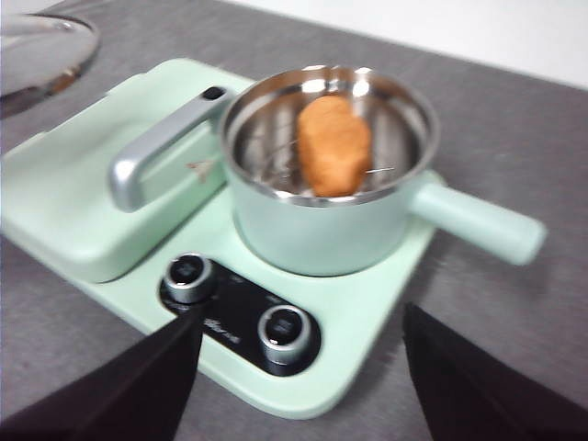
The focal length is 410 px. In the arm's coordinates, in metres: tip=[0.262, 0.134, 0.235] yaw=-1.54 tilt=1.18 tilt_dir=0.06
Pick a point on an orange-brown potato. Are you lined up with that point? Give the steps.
Orange-brown potato: at (333, 145)
Where the gripper would land if it went straight down: below the image
Offset right in the image ≈ 0.018 m
Offset up in the image ≈ 0.181 m
Image right, in the arm's axes = (cos(yaw), sin(yaw)) = (cos(-1.54), sin(-1.54)) = (0.031, -1.000)
Image up, in the arm's axes = (-sin(yaw), cos(yaw)) = (1.000, 0.031)
Move = offset right * image right + offset up * image up = 0.018 * (0.031, -1.000) + 0.181 * (1.000, 0.031) = (0.182, -0.012) m
New position = tip + move = (0.262, 0.134) + (0.182, -0.012) = (0.444, 0.122) m
Distance to move = sqrt(0.182^2 + (-0.012)^2) = 0.182 m
Lined up (within 0.02 m)? 0.182 >= 0.02, so no
